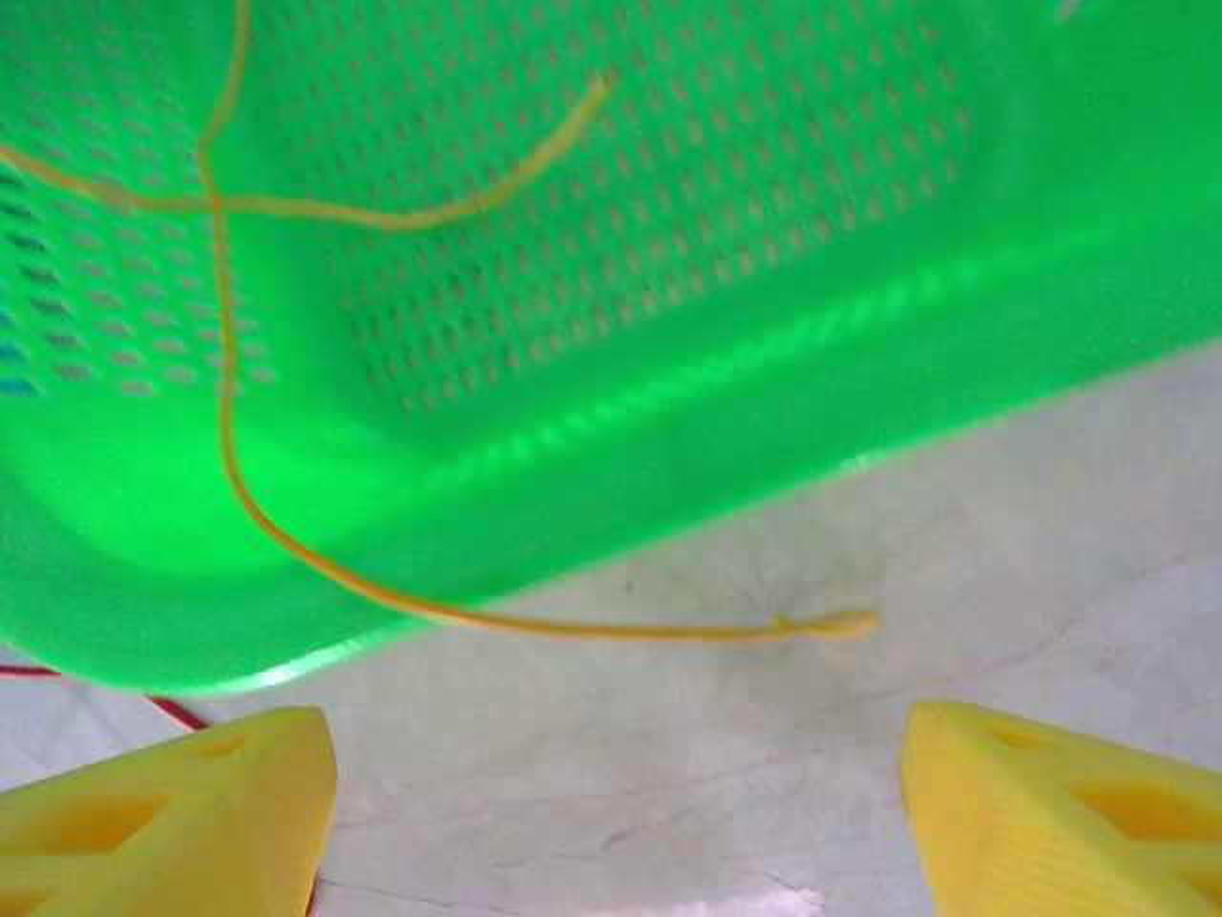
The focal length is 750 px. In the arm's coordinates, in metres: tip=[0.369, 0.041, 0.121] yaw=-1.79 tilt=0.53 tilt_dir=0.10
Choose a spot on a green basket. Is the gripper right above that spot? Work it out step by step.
Green basket: pixel (842, 230)
Where the gripper would land: (686, 612)
Offset right in the image ≈ 0.041 m
Offset up in the image ≈ 0.096 m
Image right, in the arm's axes = (cos(yaw), sin(yaw)) = (cos(-1.79), sin(-1.79)) = (-0.217, -0.976)
Image up, in the arm's axes = (-sin(yaw), cos(yaw)) = (0.976, -0.217)
Move = offset right · image right + offset up · image up = 0.041 · (-0.217, -0.976) + 0.096 · (0.976, -0.217) = (0.085, -0.061) m
New position = tip + move = (0.369, 0.041) + (0.085, -0.061) = (0.454, -0.020) m
Length of the move = √(0.085² + (-0.061)²) = 0.105 m
Lined up (within 0.02 m)? 0.105 ≥ 0.02, so no
